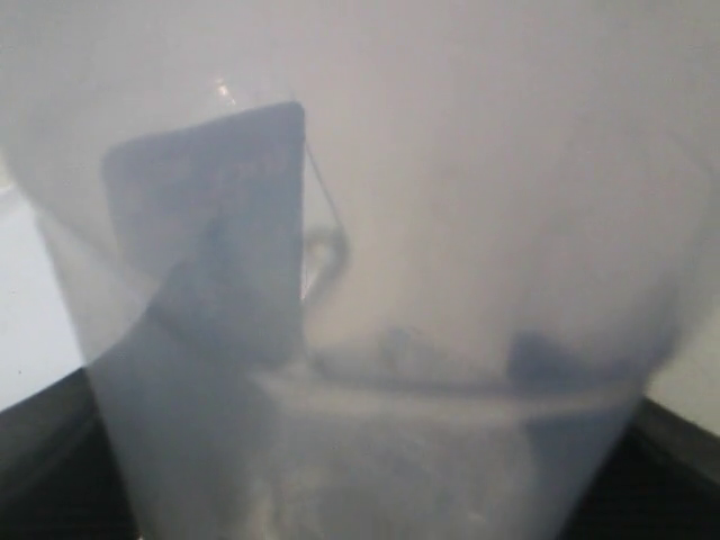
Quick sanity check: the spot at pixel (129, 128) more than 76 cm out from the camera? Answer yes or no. no
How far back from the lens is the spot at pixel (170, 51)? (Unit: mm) around 333 mm
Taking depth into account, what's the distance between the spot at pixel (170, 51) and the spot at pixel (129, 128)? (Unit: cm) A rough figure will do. around 6 cm
